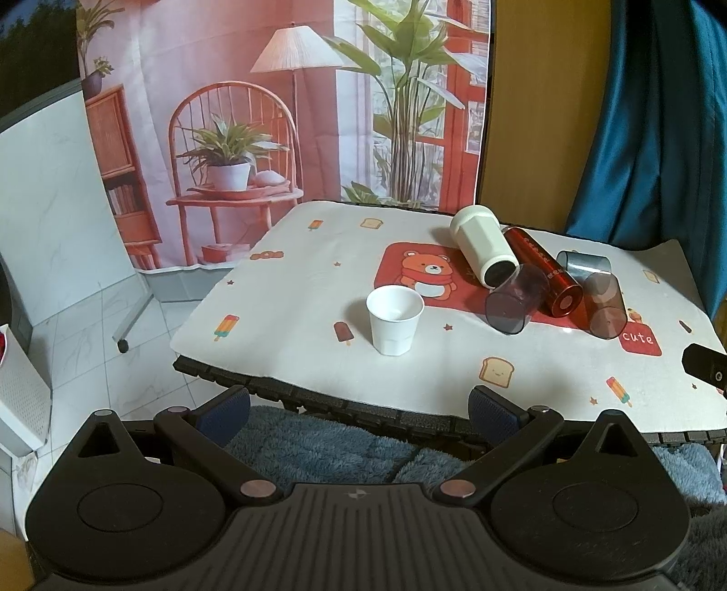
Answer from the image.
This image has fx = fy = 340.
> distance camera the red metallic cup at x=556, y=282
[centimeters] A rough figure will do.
44
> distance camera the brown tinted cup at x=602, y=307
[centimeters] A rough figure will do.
39
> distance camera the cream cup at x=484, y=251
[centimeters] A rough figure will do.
48
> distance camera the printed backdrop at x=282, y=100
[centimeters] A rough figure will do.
75
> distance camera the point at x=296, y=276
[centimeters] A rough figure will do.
54
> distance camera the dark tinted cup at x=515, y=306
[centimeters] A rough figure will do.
40
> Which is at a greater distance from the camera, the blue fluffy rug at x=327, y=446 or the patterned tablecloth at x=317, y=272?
patterned tablecloth
